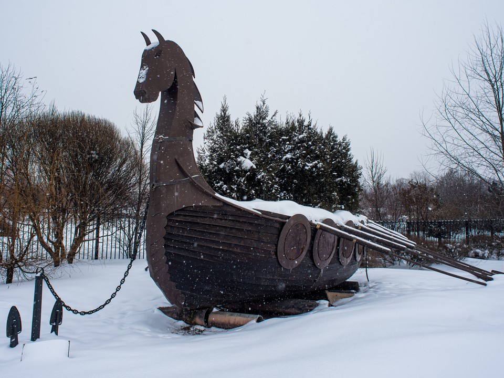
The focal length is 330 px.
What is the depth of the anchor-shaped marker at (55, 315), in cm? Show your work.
Edges: (60, 301), (55, 334)
True size across the line of sight ≈ 31.4 cm
Size in pixels = √((60 − 55)² + (334 − 301)²) = 33 px
Distance = focal length × true size / size in pixels = 330 × 31.4 / 33 = 314.0 cm
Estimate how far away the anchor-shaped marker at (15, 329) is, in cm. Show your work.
Edges: (13, 305), (13, 347)
True size across the line of sight ≈ 33.6 cm
Size in pixels = 347 − 305 = 42 px
Distance = focal length × true size / size in pixels = 330 × 33.6 / 42 = 264.0 cm
